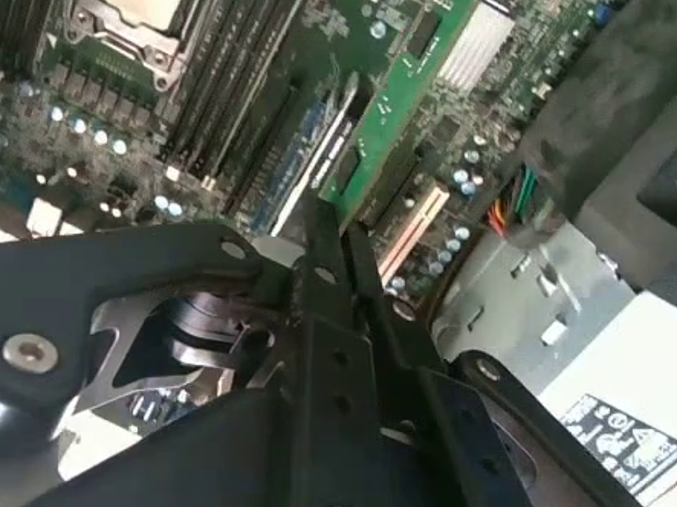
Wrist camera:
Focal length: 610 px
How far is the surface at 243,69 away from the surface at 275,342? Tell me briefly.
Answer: Looks like 10.2 inches.
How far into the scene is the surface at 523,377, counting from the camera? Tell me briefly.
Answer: Somewhere near 10.5 inches.
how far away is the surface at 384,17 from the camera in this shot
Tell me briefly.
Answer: The surface at 384,17 sits about 12.8 inches away.
